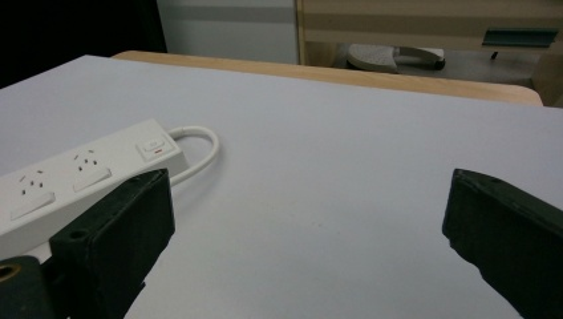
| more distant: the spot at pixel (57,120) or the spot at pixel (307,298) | spot at pixel (57,120) |
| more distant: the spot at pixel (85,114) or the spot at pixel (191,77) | spot at pixel (191,77) |
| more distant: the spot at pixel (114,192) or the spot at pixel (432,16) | spot at pixel (432,16) |
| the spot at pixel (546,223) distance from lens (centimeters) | 6.1 |
